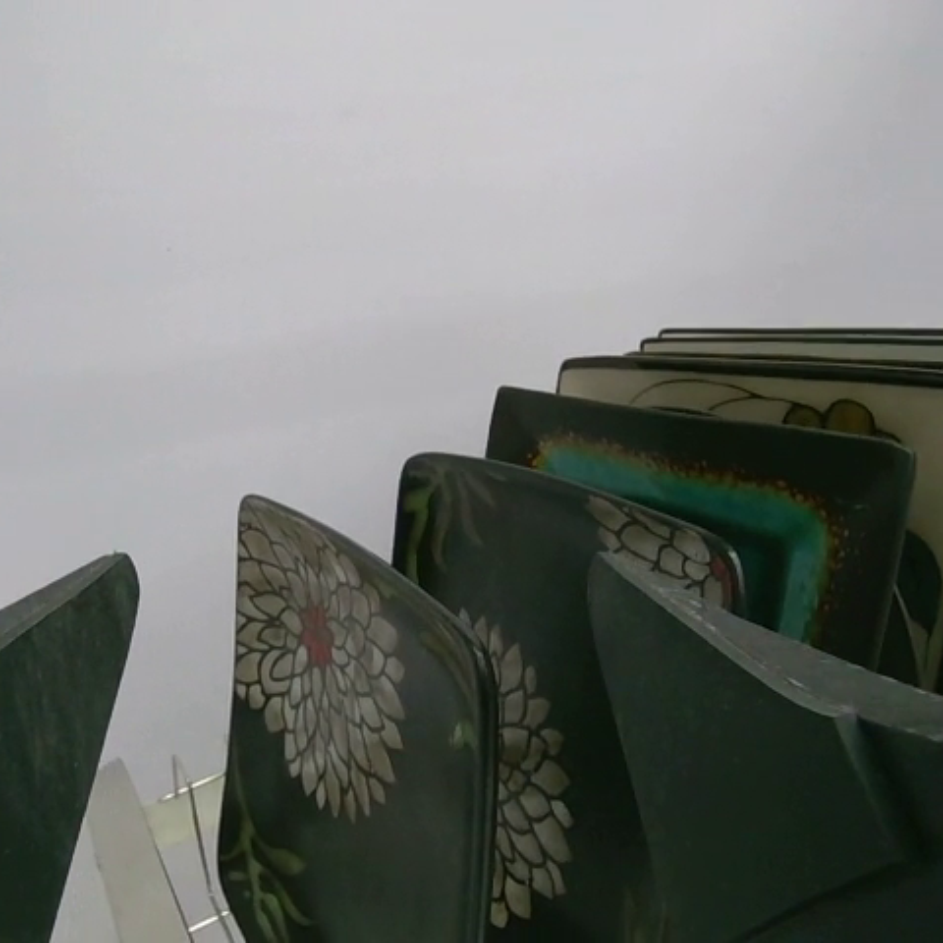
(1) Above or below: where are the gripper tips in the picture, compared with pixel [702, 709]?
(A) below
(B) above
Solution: (B)
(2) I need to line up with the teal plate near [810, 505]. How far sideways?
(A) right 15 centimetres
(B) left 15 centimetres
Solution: (A)
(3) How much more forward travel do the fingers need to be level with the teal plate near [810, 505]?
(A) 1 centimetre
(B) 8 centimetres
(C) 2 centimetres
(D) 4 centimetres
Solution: (B)
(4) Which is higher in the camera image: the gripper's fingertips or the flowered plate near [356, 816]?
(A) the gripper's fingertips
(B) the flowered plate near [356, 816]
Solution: (A)
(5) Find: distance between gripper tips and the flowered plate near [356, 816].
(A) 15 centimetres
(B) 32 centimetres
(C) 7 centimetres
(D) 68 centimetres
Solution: (A)
